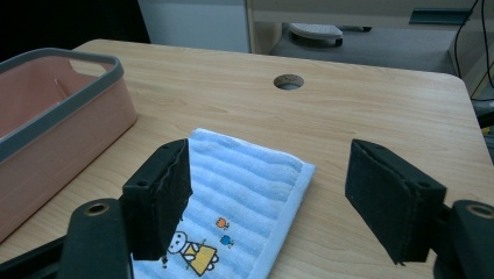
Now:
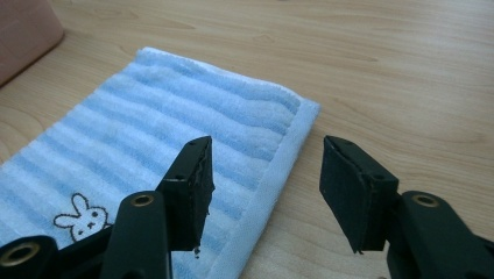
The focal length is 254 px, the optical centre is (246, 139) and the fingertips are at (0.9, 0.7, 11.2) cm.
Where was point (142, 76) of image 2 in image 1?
[198, 148]
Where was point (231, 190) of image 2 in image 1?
[261, 220]
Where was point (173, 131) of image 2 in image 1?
[222, 184]
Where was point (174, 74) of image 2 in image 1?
[219, 147]
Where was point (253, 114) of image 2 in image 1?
[273, 172]
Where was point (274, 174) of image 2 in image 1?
[288, 210]
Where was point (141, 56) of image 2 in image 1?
[195, 134]
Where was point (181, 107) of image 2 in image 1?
[225, 168]
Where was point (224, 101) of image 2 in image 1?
[253, 164]
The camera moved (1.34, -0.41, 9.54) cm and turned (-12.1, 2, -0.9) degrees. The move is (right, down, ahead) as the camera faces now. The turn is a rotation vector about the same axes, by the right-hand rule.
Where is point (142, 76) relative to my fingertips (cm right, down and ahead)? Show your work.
Same point in image 1: (198, 148)
Lens distortion: small
With the camera's turn undone = (198, 148) rotated by (12.1, -2, 0.9) degrees = (188, 93)
Disparity in x = 188 - 142 = 46 px
Pixels from centre = 188 - 246 = -58 px
Depth = (focal length * move right - pixels from centre * move ahead) / disparity = (254 * 1.34 - (-58) * 9.54) / 46 = (340.36 - (-553.32)) / 46 = 893.68 / 46 = 19.4 cm
Right of the camera = (x - centre x) * depth / focal length = (142 - 246) * 19.4 / 254 = -7.9 cm
Down from the camera = (y - centre y) * depth / focal length = (76 - 139) * 19.4 / 254 = -4.8 cm
Offset = (right, down, depth) - fingertips = (-7.9, -4.8, 19.4) - (0.9, 0.7, 11.2) = (-8.8, -5.5, 8.2) cm
Between the fingers? no
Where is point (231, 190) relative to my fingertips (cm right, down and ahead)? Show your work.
Same point in image 1: (261, 220)
Lens distortion: small
With the camera's turn undone = (261, 220) rotated by (12.1, -2, 0.9) degrees = (251, 164)
Disparity in y = 164 - 190 = -26 px
Pixels from centre = 164 - 139 = 25 px
Depth = (focal length * move down - pixels from centre * move ahead) / disparity = (254 * (-0.41) - 25 * 9.54) / (-26) = (-104.14 - 238.5) / (-26) = -342.64 / (-26) = 13.2 cm
Right of the camera = (x - centre x) * depth / focal length = (231 - 246) * 13.2 / 254 = -0.8 cm
Down from the camera = (y - centre y) * depth / focal length = (190 - 139) * 13.2 / 254 = 2.7 cm
Offset = (right, down, depth) - fingertips = (-0.8, 2.7, 13.2) - (0.9, 0.7, 11.2) = (-1.7, 2.0, 2.0) cm
Between the fingers? no
